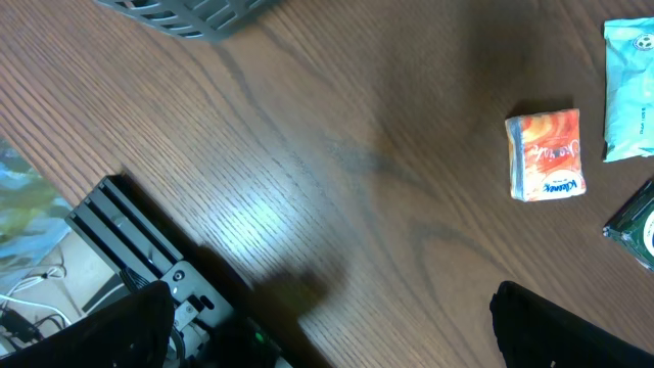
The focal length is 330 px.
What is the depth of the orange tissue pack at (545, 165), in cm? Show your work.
Actual span ~ 7.0 cm
Opposite edges: (541, 115), (549, 198)
Span in the image = sqrt((549 - 541)**2 + (198 - 115)**2) = 83 px
Distance = focal length * actual span / span in the image = 330 * 7.0 / 83 = 27.8 cm
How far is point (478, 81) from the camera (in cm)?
30.0
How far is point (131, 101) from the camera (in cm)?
31.8
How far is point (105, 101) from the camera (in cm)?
31.9
